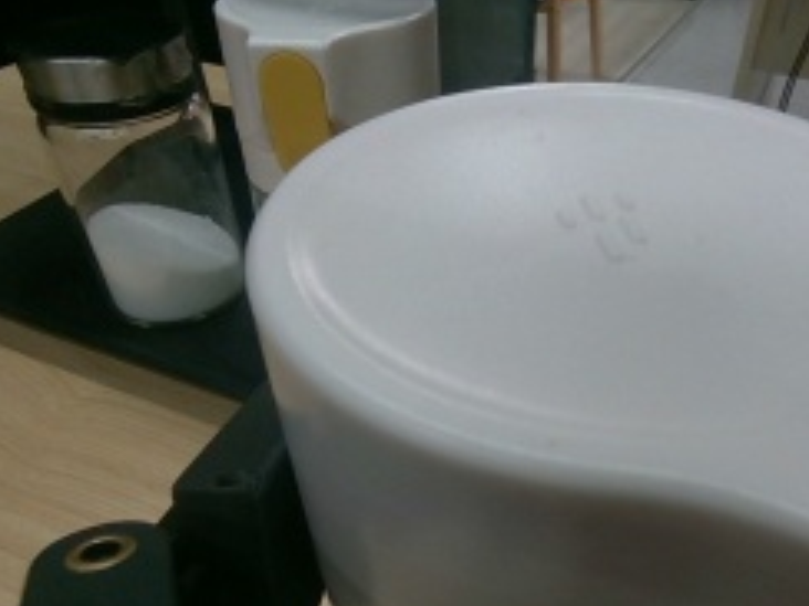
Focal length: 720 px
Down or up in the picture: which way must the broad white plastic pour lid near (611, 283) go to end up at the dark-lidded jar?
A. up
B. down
A
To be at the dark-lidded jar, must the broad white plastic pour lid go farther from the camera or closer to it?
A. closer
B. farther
B
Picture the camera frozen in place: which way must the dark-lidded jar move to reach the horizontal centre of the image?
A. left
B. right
B
